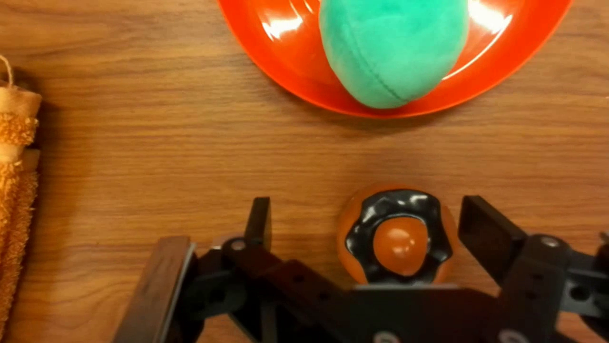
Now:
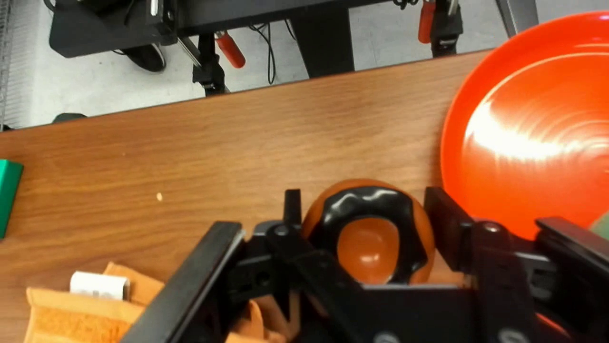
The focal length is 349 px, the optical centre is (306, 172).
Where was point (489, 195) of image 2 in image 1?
out of view
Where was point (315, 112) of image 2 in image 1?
out of view
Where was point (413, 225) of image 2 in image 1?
moved
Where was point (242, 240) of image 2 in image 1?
on the gripper
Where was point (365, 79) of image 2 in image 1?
out of view
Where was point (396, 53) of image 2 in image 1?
out of view
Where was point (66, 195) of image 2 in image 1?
out of view
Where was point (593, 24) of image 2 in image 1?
out of view
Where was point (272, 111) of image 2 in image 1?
out of view
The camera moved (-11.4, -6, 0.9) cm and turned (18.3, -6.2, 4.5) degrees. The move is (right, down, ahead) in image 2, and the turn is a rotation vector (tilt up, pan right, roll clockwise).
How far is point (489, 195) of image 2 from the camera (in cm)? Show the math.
In image 1: out of view, so can't triangulate
Depth ≈ 21.6 cm
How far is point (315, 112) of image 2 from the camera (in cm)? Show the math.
In image 1: out of view, so can't triangulate
Depth ≈ 25.3 cm
